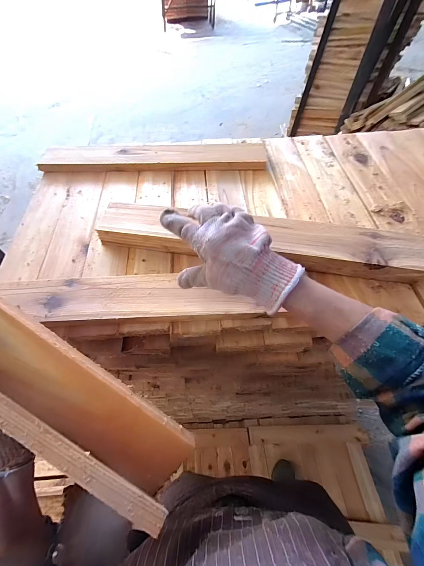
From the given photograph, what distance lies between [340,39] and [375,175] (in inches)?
80.03

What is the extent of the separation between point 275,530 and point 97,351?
0.297 metres

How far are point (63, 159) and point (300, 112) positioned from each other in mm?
2369

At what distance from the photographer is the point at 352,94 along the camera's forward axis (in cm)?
175.2

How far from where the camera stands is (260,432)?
3.812 feet

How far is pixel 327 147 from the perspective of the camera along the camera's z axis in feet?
1.998

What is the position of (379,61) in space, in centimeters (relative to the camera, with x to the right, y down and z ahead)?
(115.8, -154.2, 190.7)

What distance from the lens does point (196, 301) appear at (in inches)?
13.59

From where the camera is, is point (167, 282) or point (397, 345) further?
point (167, 282)

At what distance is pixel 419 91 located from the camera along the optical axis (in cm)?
172.4

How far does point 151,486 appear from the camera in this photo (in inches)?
9.85

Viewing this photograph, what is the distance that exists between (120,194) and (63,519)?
1.103m

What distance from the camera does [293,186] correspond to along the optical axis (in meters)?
0.530

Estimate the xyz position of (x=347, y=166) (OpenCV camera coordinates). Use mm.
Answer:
(286, -247, 569)

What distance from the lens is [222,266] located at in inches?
10.74

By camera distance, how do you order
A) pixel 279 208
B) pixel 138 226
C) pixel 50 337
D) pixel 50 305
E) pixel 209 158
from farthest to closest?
1. pixel 209 158
2. pixel 279 208
3. pixel 138 226
4. pixel 50 305
5. pixel 50 337

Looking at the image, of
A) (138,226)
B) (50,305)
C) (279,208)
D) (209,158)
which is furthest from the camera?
(209,158)

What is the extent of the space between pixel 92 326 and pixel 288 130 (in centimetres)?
268.8

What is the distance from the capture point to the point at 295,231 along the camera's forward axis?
40.3 cm

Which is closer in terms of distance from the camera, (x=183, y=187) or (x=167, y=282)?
(x=167, y=282)

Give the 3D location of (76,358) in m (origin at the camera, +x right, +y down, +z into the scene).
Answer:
(-0.139, 0.077, 0.240)

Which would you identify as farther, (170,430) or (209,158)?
(209,158)

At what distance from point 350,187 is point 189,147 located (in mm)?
345
